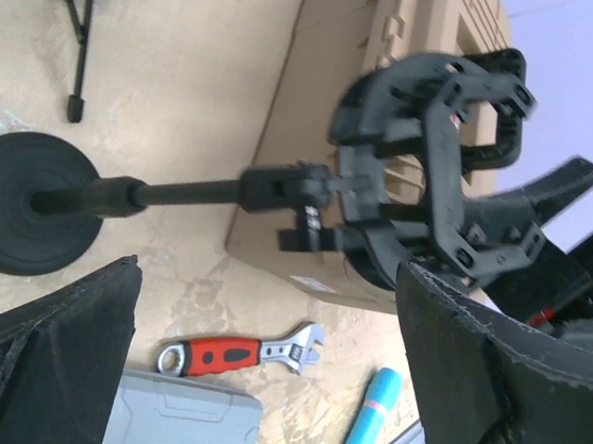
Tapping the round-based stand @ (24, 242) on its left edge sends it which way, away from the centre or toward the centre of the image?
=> toward the centre
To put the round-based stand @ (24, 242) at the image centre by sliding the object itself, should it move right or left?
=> right
